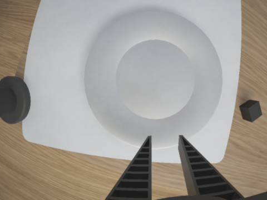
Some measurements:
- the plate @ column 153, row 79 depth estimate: 262 millimeters.
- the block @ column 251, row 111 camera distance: 244 millimeters.
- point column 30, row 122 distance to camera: 271 millimeters.
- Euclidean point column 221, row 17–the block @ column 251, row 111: 188 millimeters.
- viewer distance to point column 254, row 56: 264 millimeters.
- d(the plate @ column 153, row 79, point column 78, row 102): 130 millimeters.
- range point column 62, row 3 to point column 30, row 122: 231 millimeters.
